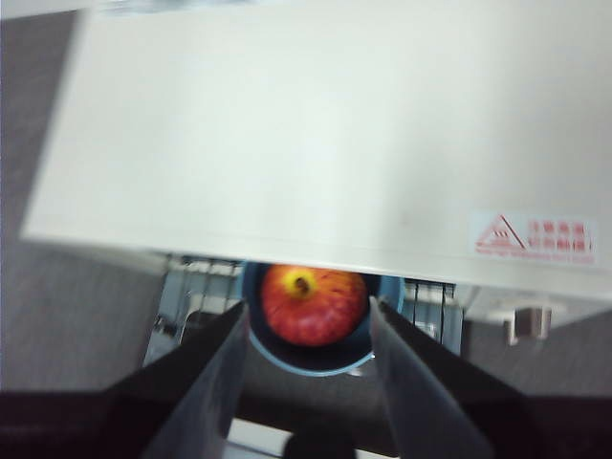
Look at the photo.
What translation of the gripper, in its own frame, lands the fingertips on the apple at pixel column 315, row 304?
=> Right by 1 mm, down by 76 mm, forward by 129 mm
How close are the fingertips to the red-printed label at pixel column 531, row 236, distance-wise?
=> 124 mm
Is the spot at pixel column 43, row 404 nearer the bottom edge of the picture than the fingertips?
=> Yes
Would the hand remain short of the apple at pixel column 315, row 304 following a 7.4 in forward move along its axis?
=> No
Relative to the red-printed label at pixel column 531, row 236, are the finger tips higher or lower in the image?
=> Lower
